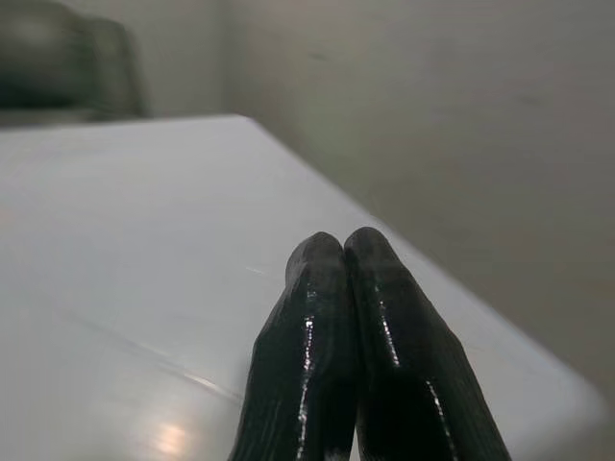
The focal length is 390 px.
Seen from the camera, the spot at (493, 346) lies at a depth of 24.0 cm.
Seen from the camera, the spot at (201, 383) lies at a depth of 21.1 cm.
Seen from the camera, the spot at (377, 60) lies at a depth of 80.1 cm.
